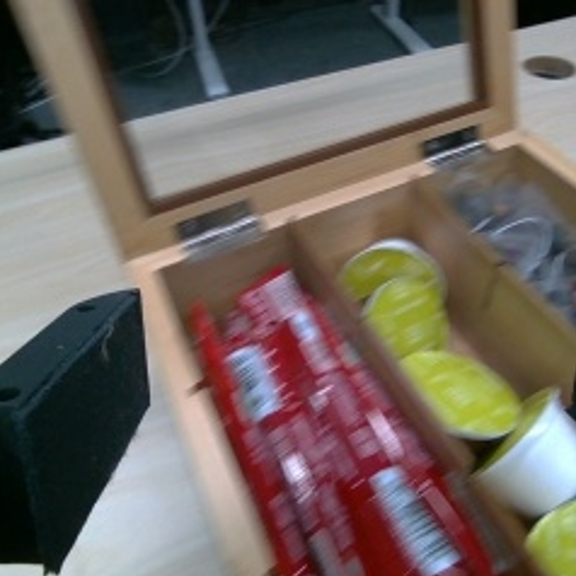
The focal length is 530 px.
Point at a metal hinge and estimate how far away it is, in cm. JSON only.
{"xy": [223, 228], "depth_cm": 25.2}
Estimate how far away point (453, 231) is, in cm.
25.1
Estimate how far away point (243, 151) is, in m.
0.432
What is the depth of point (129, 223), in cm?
23.6
